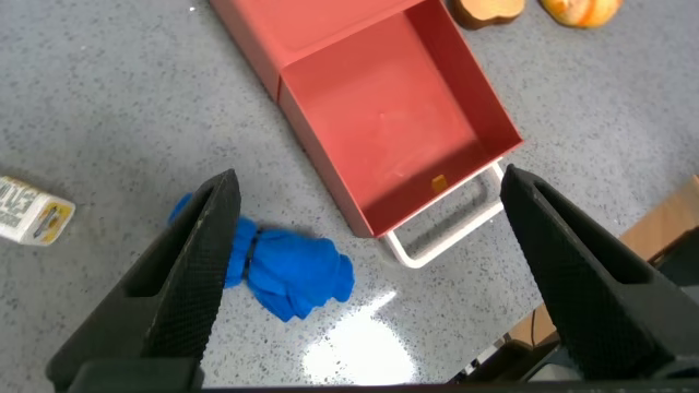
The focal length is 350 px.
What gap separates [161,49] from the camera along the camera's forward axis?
1.179ft

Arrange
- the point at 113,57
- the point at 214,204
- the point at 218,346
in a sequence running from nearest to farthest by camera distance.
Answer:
the point at 214,204, the point at 218,346, the point at 113,57

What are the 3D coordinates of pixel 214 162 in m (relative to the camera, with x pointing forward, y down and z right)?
(0.351, -0.033, -0.128)

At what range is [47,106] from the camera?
32.7 centimetres

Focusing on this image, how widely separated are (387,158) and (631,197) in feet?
1.12

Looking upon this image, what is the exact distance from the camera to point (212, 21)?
0.38 m

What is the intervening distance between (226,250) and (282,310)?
0.750 ft

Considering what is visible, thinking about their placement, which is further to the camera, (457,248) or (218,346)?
(457,248)

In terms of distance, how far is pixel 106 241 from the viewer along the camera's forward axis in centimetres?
31.8

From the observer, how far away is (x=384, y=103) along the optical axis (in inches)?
15.65

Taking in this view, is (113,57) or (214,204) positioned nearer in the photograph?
(214,204)

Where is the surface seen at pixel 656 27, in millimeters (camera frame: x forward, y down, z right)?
(526, -252, 473)

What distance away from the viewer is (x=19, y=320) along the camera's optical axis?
0.964ft

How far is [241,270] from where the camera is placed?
0.30 meters

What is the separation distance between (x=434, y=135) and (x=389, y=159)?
6.5 centimetres

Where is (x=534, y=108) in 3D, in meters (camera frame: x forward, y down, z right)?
(0.450, -0.111, 0.246)

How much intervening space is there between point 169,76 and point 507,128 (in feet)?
1.16

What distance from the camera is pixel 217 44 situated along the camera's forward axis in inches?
14.69

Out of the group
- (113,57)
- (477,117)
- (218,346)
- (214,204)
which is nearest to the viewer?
(214,204)

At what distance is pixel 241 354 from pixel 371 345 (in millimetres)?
126

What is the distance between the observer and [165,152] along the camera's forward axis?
13.49 inches

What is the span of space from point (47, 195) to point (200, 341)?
0.921ft

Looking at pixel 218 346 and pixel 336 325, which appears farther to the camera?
pixel 336 325
